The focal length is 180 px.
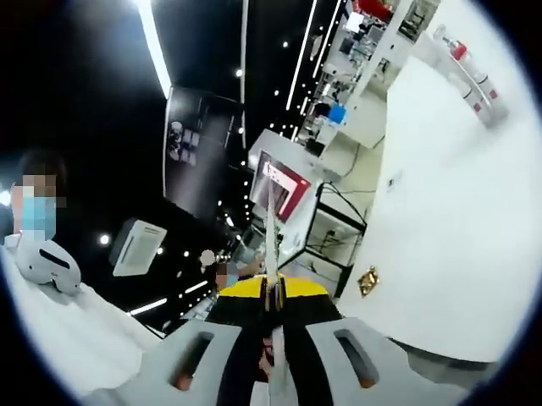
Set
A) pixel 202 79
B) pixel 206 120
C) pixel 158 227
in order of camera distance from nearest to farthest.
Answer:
pixel 206 120 → pixel 202 79 → pixel 158 227

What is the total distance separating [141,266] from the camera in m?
2.145

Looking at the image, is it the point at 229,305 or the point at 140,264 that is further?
the point at 140,264

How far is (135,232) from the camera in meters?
1.792

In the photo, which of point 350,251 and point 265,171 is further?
point 350,251

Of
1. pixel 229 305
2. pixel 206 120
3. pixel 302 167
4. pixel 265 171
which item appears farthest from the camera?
pixel 302 167

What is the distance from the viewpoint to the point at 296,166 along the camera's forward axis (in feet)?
15.281

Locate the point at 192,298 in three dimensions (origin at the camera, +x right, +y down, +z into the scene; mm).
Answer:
(-2449, 3025, 4491)

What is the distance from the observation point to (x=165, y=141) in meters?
0.675

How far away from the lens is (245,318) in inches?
2.52

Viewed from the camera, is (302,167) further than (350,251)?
Yes

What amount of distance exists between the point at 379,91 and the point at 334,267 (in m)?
2.811

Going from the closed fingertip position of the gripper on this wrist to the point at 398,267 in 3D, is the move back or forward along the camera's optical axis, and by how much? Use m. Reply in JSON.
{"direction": "forward", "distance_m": 0.139}

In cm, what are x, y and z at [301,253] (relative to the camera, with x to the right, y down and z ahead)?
(7.6, 14.4, 46.1)

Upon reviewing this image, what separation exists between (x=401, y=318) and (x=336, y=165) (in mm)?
3670

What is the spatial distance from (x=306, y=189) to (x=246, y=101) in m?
3.628

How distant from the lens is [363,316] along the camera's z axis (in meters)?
0.275

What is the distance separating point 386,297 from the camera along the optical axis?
0.822 ft

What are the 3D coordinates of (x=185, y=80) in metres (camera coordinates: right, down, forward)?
(-1.160, -1.579, 1.777)

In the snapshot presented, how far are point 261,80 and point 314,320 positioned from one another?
173.24 inches

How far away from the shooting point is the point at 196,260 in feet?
15.308

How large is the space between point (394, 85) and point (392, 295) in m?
1.029

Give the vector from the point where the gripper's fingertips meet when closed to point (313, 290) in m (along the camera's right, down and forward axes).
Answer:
(0.011, -0.007, -0.043)

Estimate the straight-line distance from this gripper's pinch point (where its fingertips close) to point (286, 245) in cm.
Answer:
53.5

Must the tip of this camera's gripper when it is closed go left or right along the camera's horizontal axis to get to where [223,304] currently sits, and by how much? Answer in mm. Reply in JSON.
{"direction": "left", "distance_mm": 35}

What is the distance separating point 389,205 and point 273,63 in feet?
14.517

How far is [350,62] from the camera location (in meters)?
3.777
